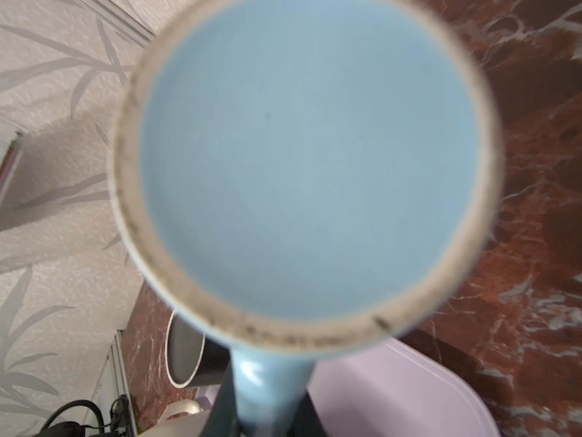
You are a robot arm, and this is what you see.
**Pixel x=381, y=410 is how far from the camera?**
Roughly 7.6 in.

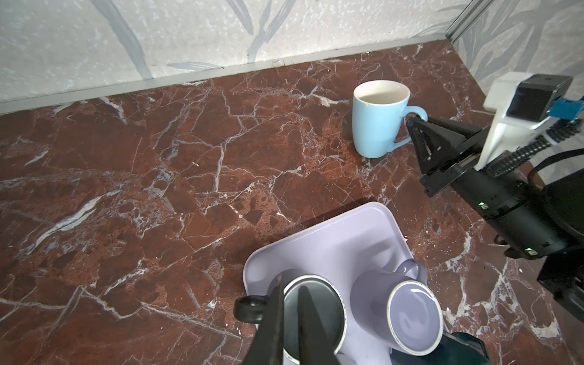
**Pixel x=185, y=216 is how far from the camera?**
Roughly 12.5 in.

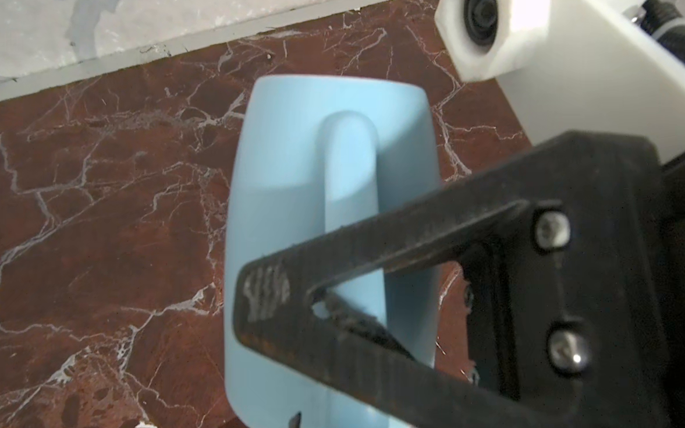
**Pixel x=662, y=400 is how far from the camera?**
Roughly 2.4 in.

